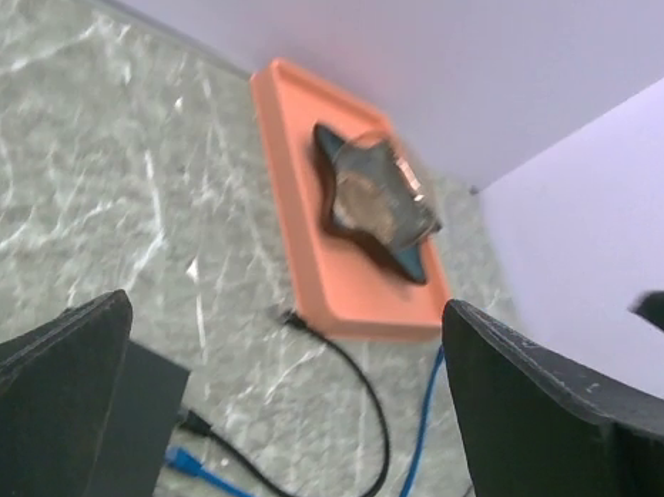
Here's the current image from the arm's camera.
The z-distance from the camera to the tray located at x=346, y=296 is 59.5 centimetres.
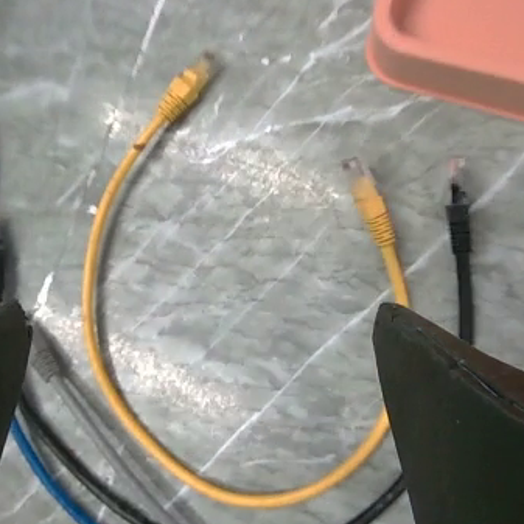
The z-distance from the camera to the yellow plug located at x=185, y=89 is 31.2 centimetres.
